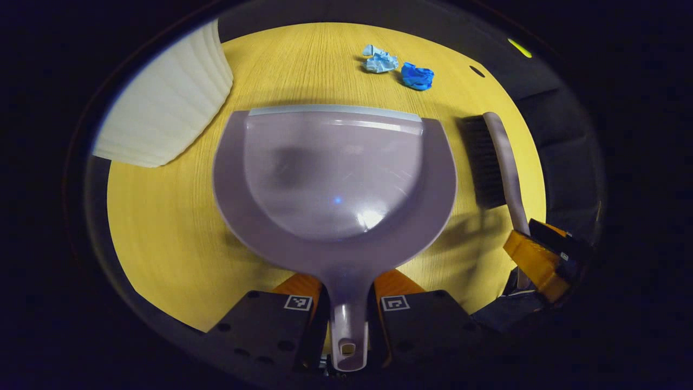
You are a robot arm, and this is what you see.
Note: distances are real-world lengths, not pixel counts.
How far is it from pixel (366, 194) over to pixel (389, 275)?
Answer: 85 mm.
From this vantage point, how far off is the pale purple dustpan at pixel (335, 173)?
Answer: 159 mm.
Would you say pixel (388, 296) is behind pixel (357, 183), depth-wise, from the camera's view?
Answer: No.
How far away does pixel (366, 194) sit from the point where this was shot?
Answer: 161 mm.
depth from camera for pixel (255, 283)
Answer: 145 mm.
camera to pixel (389, 275) distance pls
Answer: 107 mm.
Tell me whether pixel (465, 154) is closer to the camera than pixel (379, 128).
Answer: No.
what's the real distance pixel (357, 183) to the pale purple dustpan at pixel (335, 173)
Answer: 22 mm.
